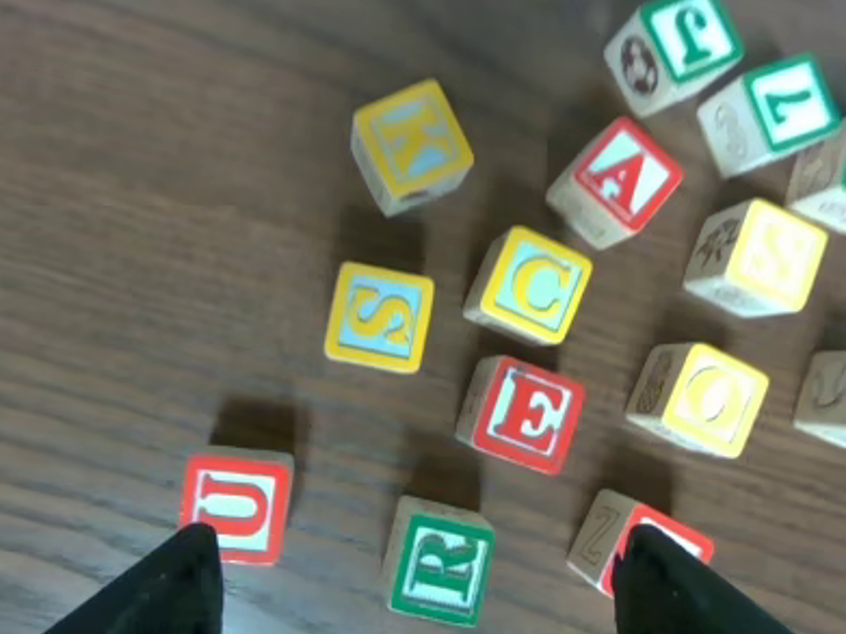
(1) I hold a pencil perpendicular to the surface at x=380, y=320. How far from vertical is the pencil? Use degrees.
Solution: 1
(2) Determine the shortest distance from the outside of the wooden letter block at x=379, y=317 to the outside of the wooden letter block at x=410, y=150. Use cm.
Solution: 2
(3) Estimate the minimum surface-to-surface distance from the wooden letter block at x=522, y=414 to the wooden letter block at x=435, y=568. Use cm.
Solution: 2
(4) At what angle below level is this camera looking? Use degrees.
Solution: 81
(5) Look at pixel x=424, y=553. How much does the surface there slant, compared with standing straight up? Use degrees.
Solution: 88
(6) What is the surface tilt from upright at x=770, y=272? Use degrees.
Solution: 88
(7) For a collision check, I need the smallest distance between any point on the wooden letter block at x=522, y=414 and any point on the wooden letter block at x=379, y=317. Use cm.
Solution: 2
